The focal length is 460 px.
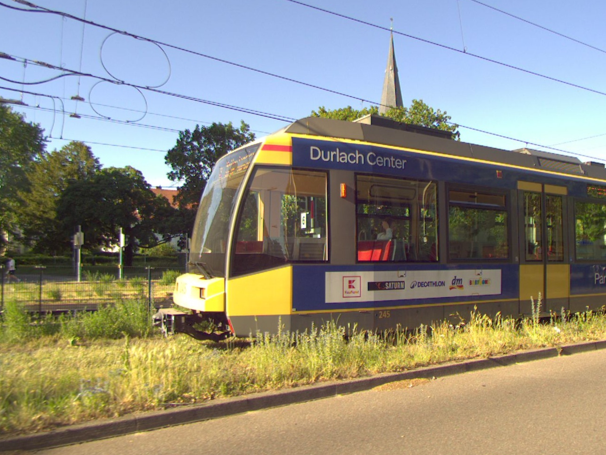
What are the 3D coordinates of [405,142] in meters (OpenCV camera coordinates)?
(1.64, -1.32, 7.47)

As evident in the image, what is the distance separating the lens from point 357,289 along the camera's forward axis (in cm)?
657

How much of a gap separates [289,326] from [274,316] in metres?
0.26

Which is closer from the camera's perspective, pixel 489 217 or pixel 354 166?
pixel 354 166

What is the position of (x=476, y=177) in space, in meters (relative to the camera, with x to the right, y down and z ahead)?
(2.98, -0.82, 7.92)

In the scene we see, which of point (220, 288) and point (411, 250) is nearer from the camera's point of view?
point (220, 288)

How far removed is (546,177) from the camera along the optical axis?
8956mm

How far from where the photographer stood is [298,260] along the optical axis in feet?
20.3

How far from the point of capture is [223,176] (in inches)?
316

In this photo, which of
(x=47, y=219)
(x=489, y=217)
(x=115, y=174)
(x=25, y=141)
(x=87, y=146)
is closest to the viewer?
(x=489, y=217)

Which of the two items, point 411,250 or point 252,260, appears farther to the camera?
point 411,250

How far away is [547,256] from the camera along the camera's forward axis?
8835mm

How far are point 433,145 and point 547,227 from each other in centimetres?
306

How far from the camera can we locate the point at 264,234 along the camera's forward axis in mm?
6160

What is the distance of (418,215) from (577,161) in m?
5.70

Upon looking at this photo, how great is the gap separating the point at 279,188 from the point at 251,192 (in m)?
0.53

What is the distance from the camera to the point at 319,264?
6.33m

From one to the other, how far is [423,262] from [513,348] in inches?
68.2

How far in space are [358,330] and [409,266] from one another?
135cm

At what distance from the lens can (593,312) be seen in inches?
382

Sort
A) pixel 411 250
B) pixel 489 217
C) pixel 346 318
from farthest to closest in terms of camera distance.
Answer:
pixel 489 217, pixel 411 250, pixel 346 318

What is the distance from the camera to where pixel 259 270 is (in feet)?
19.6

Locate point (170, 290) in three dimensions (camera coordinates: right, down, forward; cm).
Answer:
(-164, 75, 573)
